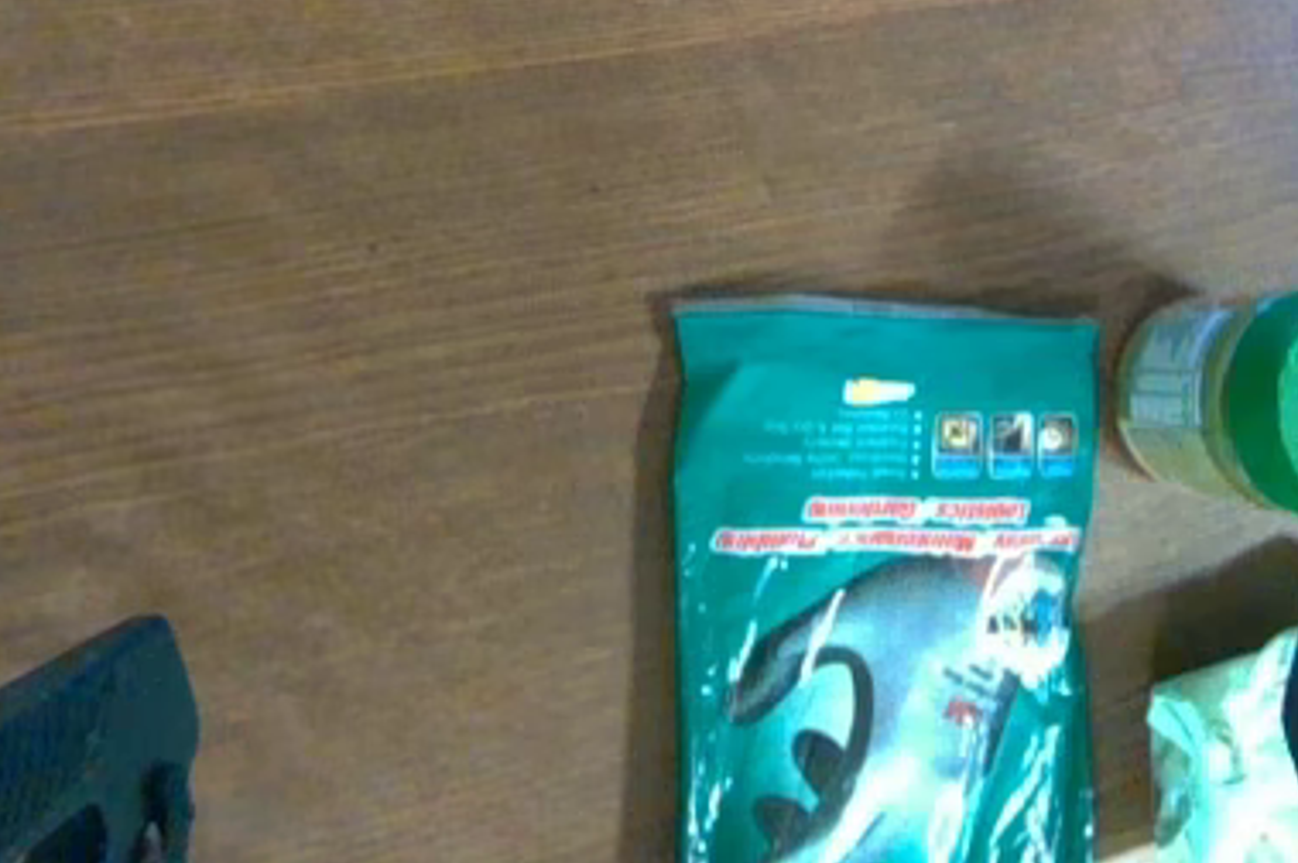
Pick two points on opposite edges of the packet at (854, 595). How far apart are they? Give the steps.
Real size ≈ 12.5 cm
Opposite edges: (679, 595), (1073, 595)
Apparent size = 1073 - 679 = 394 px
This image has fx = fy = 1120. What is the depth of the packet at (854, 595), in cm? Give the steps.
Distance = focal length × real size / apparent size = 1120 × 12.5 / 394 = 35.5 cm
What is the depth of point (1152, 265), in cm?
38.7
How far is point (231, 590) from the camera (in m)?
0.311
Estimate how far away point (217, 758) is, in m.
0.308
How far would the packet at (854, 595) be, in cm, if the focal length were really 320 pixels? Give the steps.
Distance = focal length × real size / apparent size = 320 × 12.5 / 394 = 10.2 cm
